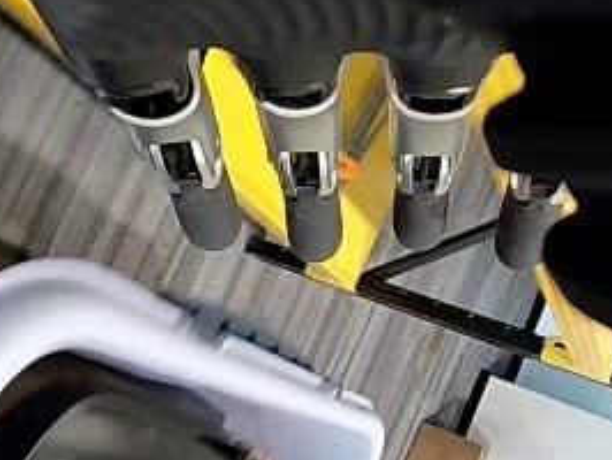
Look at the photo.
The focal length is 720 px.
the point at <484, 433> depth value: 165 centimeters
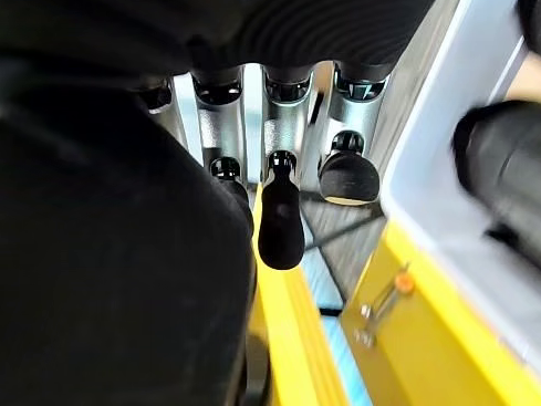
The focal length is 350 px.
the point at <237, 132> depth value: 14 centimeters
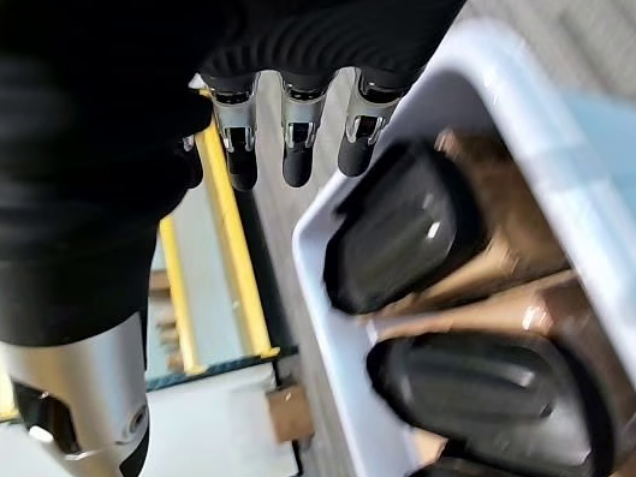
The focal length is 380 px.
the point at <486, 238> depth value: 30 centimeters
